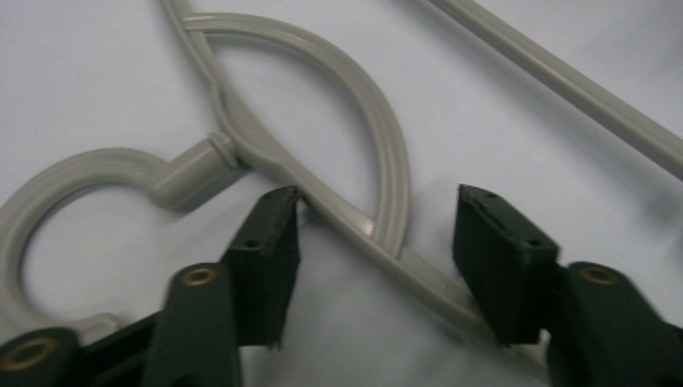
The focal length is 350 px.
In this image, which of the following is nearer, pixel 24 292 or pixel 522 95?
pixel 24 292

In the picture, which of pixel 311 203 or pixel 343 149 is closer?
pixel 311 203

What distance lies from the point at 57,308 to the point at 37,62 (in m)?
0.101

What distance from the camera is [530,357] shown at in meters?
0.084

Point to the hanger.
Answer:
(322,173)

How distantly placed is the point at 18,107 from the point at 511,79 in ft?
0.605

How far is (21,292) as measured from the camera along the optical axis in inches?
3.99

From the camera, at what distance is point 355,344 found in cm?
9.6

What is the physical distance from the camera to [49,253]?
106mm

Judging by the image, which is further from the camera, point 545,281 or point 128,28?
point 128,28

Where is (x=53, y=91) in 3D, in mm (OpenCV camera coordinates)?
(-109, -39, 131)

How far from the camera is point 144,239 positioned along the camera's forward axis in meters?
0.108

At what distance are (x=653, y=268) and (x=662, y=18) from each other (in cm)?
11.3

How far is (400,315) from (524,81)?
0.099 m

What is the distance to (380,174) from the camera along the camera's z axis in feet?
0.372

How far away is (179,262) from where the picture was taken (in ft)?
0.341

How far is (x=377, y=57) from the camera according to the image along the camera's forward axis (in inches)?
5.40

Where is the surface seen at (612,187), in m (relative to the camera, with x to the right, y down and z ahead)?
(0.089, -0.002, 0.114)
